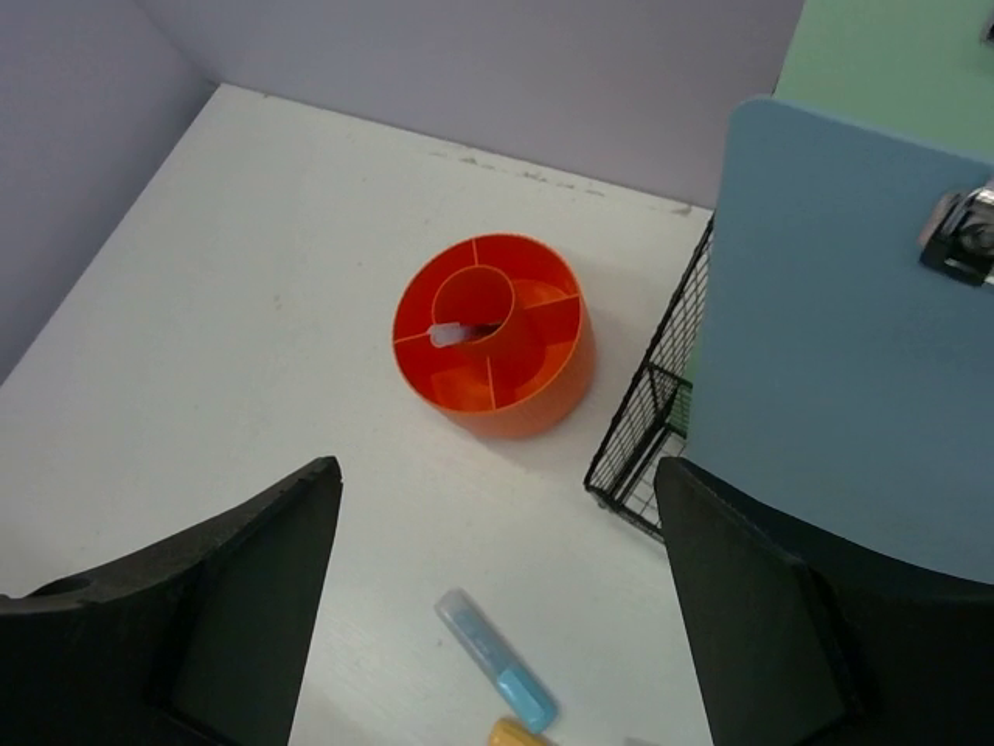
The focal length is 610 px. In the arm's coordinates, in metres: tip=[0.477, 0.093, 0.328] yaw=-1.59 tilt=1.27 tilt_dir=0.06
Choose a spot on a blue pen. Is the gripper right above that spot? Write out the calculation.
Blue pen: at (502, 667)
Going straight down, the gripper lands at: (624, 587)
Offset right in the image ≈ -0.091 m
Offset up in the image ≈ -0.053 m
Image right, in the arm's axes = (cos(yaw), sin(yaw)) = (cos(-1.59), sin(-1.59)) = (-0.019, -1.000)
Image up, in the arm's axes = (-sin(yaw), cos(yaw)) = (1.000, -0.019)
Move = offset right · image right + offset up · image up = -0.091 · (-0.019, -1.000) + (-0.053) · (1.000, -0.019) = (-0.051, 0.092) m
Target = tip + move = (0.477, 0.093) + (-0.051, 0.092) = (0.426, 0.185) m
Length of the move = √((-0.051)² + 0.092²) = 0.105 m
Lined up (within 0.02 m)? 0.105 ≥ 0.02, so no
